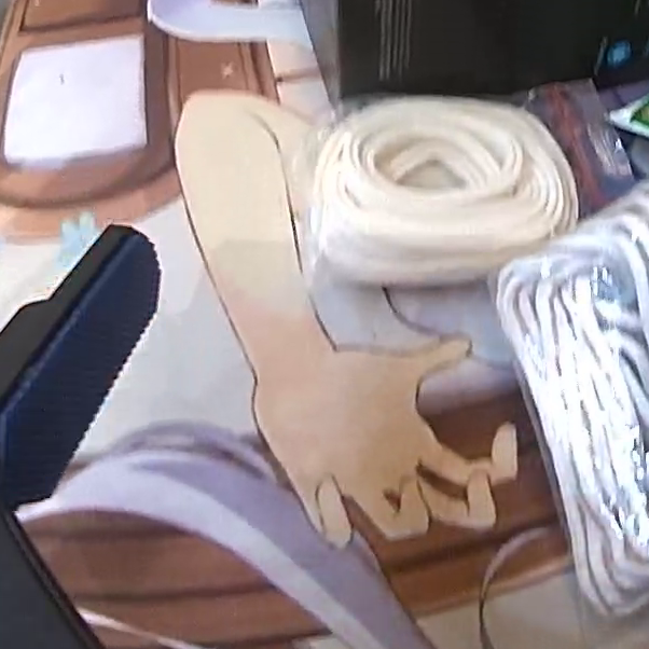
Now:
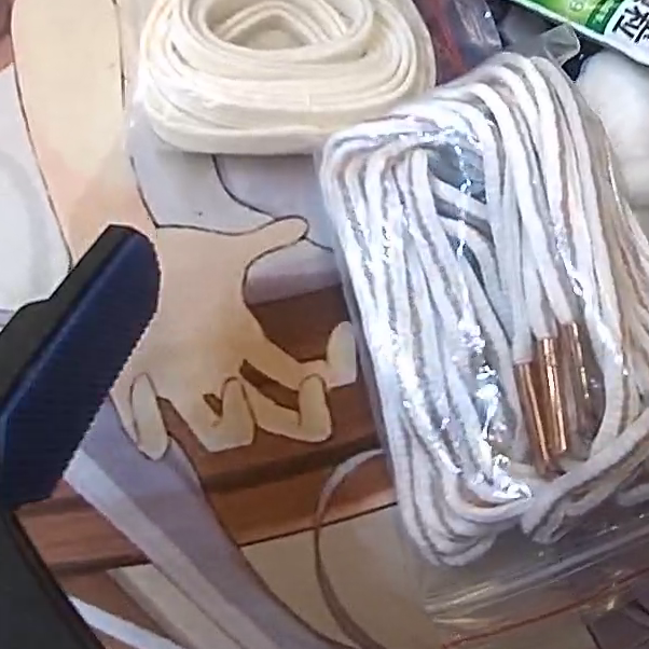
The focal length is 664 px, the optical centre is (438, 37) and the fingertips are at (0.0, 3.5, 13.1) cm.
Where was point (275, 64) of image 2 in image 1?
[440, 203]
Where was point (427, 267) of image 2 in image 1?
[594, 374]
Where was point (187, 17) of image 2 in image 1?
[357, 162]
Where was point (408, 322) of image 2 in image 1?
[580, 421]
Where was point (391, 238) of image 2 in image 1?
[562, 351]
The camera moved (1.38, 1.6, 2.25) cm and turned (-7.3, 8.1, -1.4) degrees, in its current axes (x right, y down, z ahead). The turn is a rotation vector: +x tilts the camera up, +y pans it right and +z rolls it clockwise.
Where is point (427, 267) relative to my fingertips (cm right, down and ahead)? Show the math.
Same point in image 1: (594, 374)
Lens distortion: too large to triangulate
Estimated depth ~ 11.8 cm
Right of the camera ~ -0.2 cm
Down from the camera ~ 4.3 cm
Offset = (right, down, depth) - fingertips = (-0.2, 4.3, 11.8) - (0.0, 3.5, 13.1) = (-0.2, 0.8, -1.3) cm
Between the fingers? yes
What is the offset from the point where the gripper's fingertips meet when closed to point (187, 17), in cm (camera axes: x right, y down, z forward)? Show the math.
Same point in image 1: (357, 162)
Lens distortion: too large to triangulate
Estimated depth ~ 15.5 cm
Right of the camera ~ -6.2 cm
Down from the camera ~ -0.5 cm
Offset = (right, down, depth) - fingertips = (-6.2, -0.5, 15.5) - (0.0, 3.5, 13.1) = (-6.2, -4.0, 2.4) cm
Between the fingers? no
